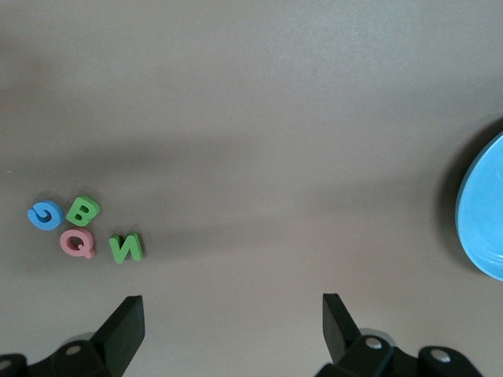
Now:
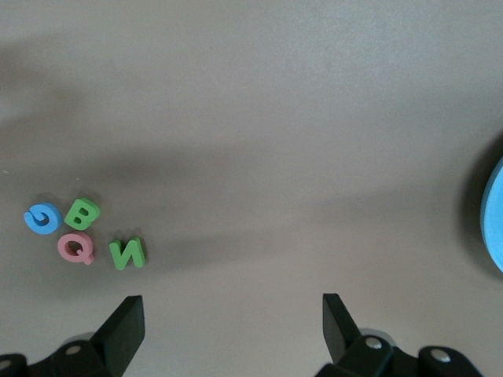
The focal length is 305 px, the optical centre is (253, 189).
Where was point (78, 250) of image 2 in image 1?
[80, 245]
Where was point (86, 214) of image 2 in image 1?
[87, 211]
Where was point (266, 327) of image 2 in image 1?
[257, 316]
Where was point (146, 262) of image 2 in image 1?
[144, 256]
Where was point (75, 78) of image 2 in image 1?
[74, 83]
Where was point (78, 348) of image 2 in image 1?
on the gripper
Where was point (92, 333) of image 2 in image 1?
on the gripper
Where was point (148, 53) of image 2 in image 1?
[144, 59]
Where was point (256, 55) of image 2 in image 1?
[246, 60]
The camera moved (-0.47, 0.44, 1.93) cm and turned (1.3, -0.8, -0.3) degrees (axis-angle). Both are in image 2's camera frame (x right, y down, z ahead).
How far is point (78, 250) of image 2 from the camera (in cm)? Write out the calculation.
Same point in image 1: (80, 245)
Lens distortion: small
Corrected for the turn = (80, 245) rotated by (-1.3, 0.8, 0.3) degrees = (85, 251)
Disparity in x = 85 - 78 = 7 px, too small to triangulate
Depth by eye ≈ 31.1 cm
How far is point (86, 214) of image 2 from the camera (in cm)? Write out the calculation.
Same point in image 1: (87, 211)
Lens distortion: small
Corrected for the turn = (87, 211) rotated by (-1.3, 0.8, 0.3) degrees = (92, 217)
Disparity in x = 92 - 86 = 6 px, too small to triangulate
Depth by eye ≈ 30.5 cm
